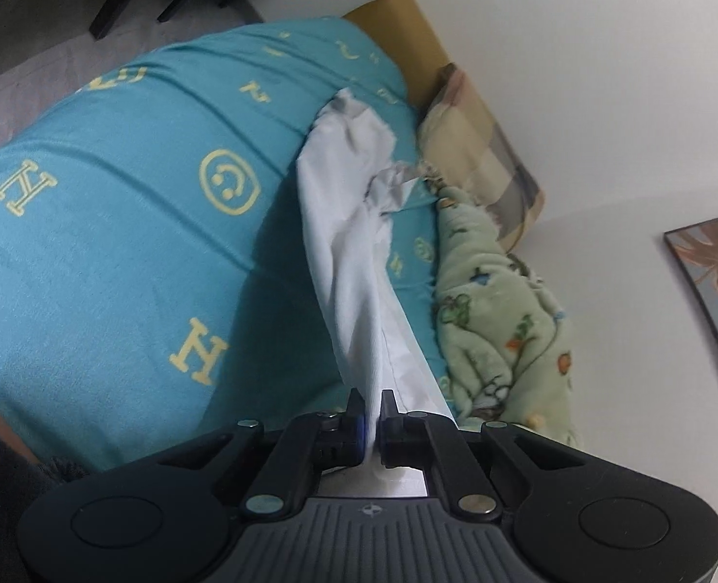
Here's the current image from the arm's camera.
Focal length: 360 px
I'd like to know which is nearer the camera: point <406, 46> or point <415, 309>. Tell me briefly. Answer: The closer one is point <415, 309>.
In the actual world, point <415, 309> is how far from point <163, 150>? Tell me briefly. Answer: I'd say 0.544 metres.
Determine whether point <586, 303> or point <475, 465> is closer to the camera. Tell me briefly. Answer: Point <475, 465> is the nearer one.
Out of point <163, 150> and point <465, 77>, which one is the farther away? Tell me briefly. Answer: It would be point <465, 77>.
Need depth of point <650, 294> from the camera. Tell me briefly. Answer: Close to 0.920 metres.
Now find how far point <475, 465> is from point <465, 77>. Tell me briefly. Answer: Roughly 1.195 metres in a straight line.
